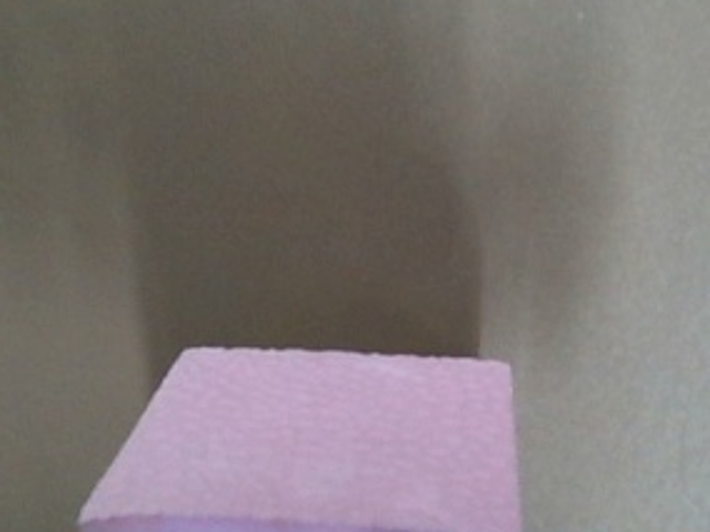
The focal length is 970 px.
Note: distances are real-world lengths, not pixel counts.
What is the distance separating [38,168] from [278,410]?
9.2 cm

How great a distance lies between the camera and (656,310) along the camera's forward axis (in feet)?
0.622

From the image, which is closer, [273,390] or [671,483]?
[273,390]

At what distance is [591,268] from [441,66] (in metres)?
0.049

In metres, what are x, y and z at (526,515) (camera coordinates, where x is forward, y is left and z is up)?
(0.204, -0.036, -0.053)

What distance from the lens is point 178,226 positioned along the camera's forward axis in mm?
206

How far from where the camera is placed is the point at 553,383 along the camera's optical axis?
19.7 cm

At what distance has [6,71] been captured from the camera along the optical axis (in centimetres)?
20.7

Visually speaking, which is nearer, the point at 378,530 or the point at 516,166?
the point at 378,530

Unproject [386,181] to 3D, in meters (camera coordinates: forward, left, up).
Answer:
(0.195, -0.006, 0.017)

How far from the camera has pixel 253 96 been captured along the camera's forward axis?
19.7cm

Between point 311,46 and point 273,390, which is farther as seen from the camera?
point 311,46

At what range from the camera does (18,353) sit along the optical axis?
8.67 inches

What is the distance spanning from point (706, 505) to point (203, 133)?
0.128 metres

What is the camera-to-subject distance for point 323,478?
0.437 feet

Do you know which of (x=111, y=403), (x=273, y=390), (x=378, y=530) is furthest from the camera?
(x=111, y=403)

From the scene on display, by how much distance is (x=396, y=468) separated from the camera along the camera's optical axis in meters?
0.136

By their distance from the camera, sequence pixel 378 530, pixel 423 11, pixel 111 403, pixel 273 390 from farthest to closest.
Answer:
pixel 111 403 → pixel 423 11 → pixel 273 390 → pixel 378 530

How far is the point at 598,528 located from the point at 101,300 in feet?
0.384

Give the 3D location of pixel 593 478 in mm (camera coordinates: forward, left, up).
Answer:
(199, -49, -44)

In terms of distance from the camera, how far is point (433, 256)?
0.196 m

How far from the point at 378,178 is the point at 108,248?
61 mm

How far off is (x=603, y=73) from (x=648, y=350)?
0.182ft
